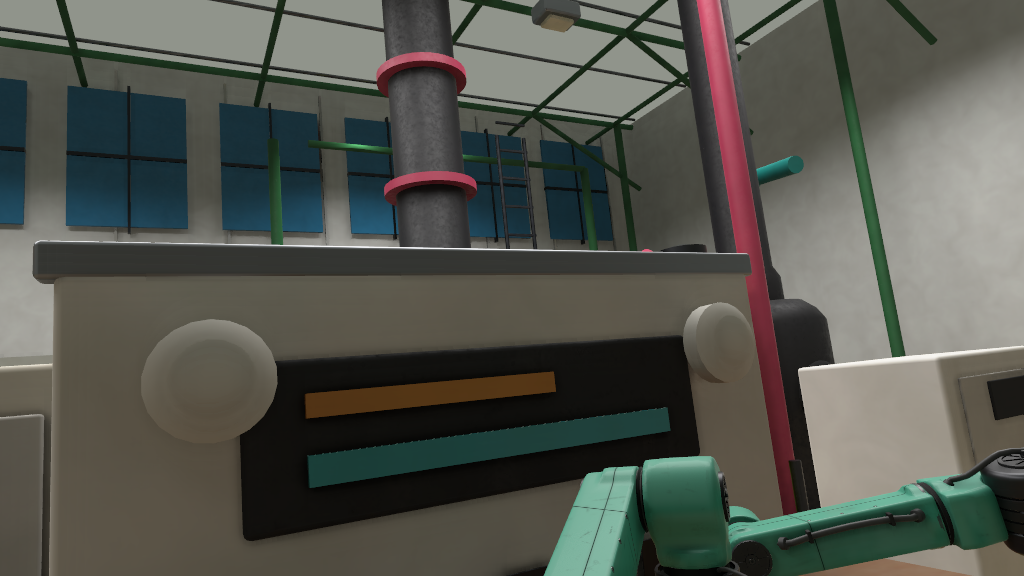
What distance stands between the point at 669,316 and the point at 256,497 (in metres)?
0.939

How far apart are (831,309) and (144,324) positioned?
10.730m

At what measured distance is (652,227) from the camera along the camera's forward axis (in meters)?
13.799

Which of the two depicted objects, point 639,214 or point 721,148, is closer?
point 721,148

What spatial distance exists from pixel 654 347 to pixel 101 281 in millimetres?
1056

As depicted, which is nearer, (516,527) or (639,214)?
(516,527)

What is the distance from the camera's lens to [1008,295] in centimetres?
790.4

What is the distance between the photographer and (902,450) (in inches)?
108.67

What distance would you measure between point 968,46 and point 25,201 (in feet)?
43.640

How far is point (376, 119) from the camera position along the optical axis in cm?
1193.6

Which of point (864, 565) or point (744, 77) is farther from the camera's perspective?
point (744, 77)

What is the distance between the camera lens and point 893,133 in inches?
359.95

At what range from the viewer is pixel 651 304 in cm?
143.6

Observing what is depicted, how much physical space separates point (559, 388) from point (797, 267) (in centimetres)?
1046.8

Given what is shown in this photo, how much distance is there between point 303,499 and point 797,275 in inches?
429.17

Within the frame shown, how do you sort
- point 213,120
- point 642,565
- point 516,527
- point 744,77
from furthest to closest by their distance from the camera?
point 744,77 → point 213,120 → point 642,565 → point 516,527

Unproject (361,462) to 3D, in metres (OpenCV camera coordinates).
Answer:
(-0.252, 0.293, 1.048)

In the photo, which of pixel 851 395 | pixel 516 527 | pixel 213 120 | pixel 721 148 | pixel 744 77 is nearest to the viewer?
pixel 516 527

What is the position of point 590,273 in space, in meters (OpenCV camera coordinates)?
(0.172, -0.032, 1.373)

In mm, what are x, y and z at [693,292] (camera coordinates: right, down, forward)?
(436, 11, 1503)

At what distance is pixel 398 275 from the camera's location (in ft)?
3.834

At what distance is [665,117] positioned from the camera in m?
13.387

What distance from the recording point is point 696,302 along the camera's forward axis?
1502 millimetres
